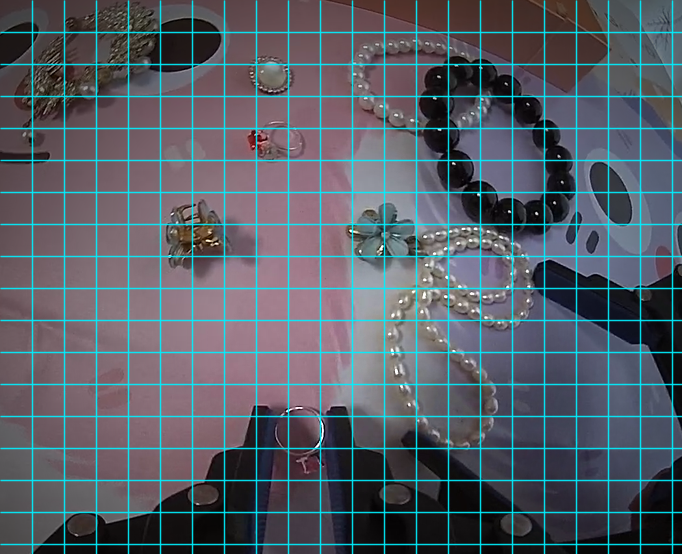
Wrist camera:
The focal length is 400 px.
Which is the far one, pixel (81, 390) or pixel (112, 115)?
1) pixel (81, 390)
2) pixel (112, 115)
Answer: 2
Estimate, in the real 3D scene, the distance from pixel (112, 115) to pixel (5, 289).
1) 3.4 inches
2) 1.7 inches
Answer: 1
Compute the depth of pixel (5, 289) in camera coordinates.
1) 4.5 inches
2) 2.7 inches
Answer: 1
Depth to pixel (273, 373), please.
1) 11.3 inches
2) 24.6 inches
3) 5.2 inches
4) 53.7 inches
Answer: 3
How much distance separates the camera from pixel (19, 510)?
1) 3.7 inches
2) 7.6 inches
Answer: 1
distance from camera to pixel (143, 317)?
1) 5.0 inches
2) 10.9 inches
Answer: 1
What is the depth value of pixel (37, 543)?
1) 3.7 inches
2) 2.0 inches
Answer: 1
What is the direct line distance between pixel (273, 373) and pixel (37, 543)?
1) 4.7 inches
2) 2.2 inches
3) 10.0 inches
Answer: 1
